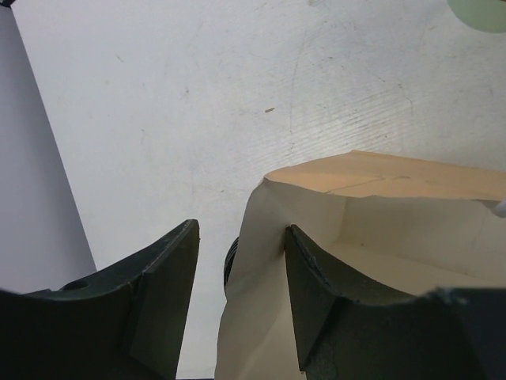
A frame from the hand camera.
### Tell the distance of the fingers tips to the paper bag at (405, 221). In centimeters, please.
25.2 centimeters

